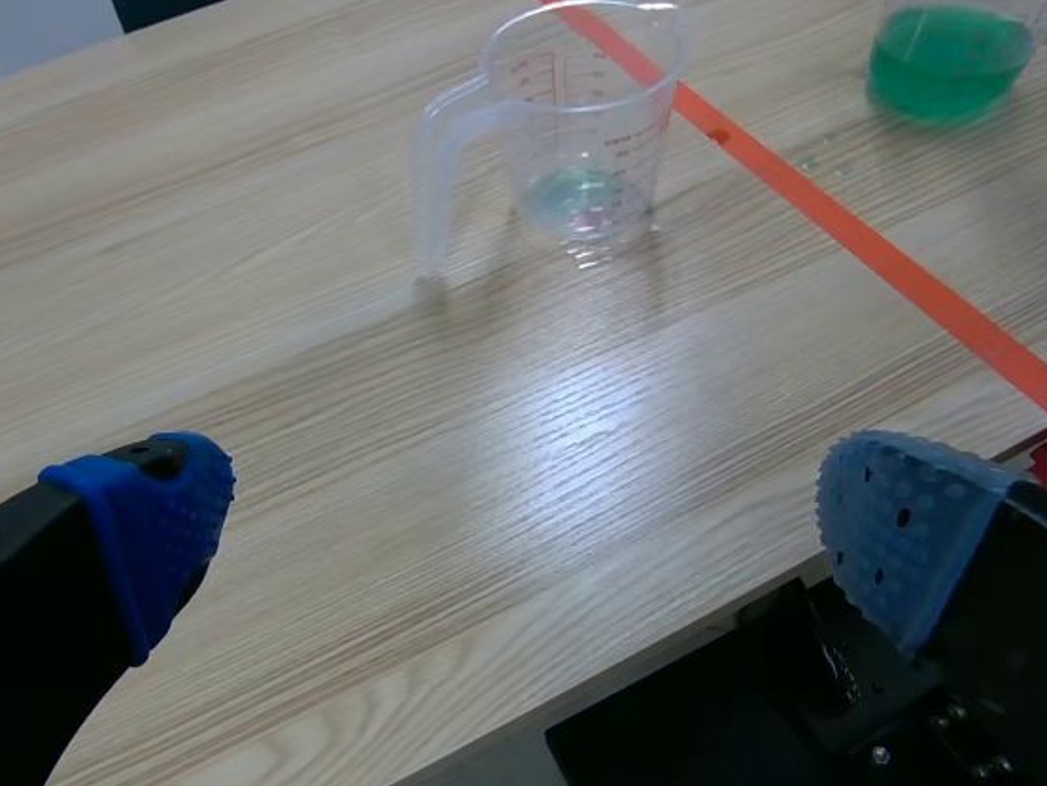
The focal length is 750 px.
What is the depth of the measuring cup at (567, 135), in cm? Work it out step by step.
Real size ~ 11.0 cm
Opposite edges: (418, 135), (662, 135)
Size in the image = 662 - 418 = 244 px
Depth = focal length * real size / size in the image = 750 * 11.0 / 244 = 33.8 cm
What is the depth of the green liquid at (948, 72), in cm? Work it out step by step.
Real size ~ 5.8 cm
Opposite edges: (939, 121), (961, 8)
Size in the image = sqrt((961 - 939)**2 + (121 - 8)**2) = 115 px
Depth = focal length * real size / size in the image = 750 * 5.8 / 115 = 37.8 cm
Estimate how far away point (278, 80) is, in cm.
51.0
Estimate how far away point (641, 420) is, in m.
0.32
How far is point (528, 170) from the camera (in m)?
0.35
